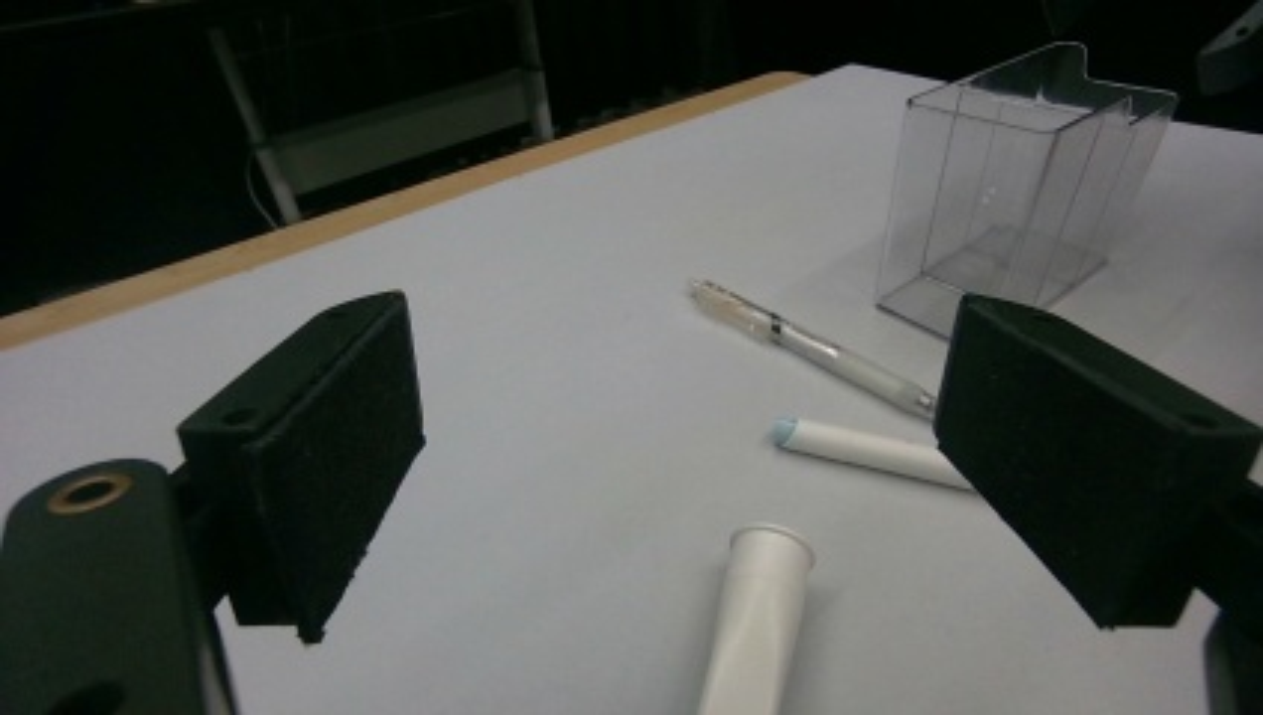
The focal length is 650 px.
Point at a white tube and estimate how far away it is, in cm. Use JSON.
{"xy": [772, 558], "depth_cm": 19.2}
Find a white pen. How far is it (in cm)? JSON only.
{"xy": [722, 305], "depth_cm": 33.2}
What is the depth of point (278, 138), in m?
1.596
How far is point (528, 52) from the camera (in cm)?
178.4
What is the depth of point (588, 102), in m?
2.511
